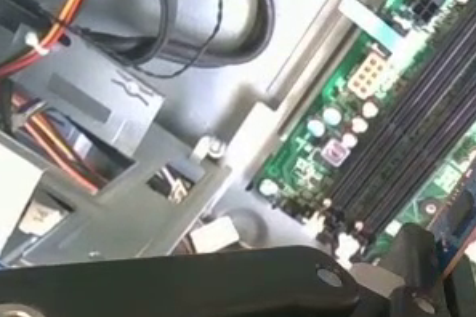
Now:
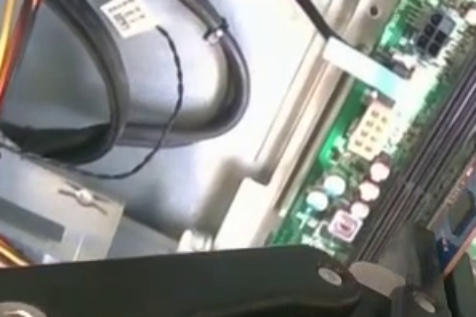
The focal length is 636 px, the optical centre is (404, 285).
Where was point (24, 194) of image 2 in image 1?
[83, 78]
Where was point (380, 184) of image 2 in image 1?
[369, 121]
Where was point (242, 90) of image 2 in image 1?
[267, 29]
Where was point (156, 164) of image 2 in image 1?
[186, 78]
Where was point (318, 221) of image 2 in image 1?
[313, 147]
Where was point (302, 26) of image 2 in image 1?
out of view
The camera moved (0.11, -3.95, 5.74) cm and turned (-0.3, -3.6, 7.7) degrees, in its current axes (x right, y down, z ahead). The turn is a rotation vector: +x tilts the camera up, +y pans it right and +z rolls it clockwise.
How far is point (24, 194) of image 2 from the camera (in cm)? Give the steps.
Same point in image 1: (83, 78)
Lens distortion: small
Without the rotation = (83, 78) rotated by (0.3, 3.6, -7.7) degrees = (107, 122)
Shift in x = 107 − 24 = 83 px
Pixels from centre = 107 − 404 = -297 px
Depth = (focal length × move right − pixels from centre × move ahead) ÷ shift = (636 × 0.11 − (-297) × 5.74) ÷ 83 = (69.96 − (-1704.78)) ÷ 83 = 1774.74 ÷ 83 = 21.4 cm
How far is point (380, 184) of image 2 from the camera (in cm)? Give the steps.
Same point in image 1: (369, 121)
Lens distortion: small
Without the rotation = (369, 121) rotated by (0.3, 3.6, -7.7) degrees = (387, 121)
Shift in y = 121 − 184 = -63 px
Pixels from centre = 121 − 285 = -164 px
Depth = (focal length × move down − pixels from centre × move ahead) ÷ shift = (636 × (-3.95) − (-164) × 5.74) ÷ (-63) = (-2512.2 − (-941.36)) ÷ (-63) = -1570.84 ÷ (-63) = 24.9 cm
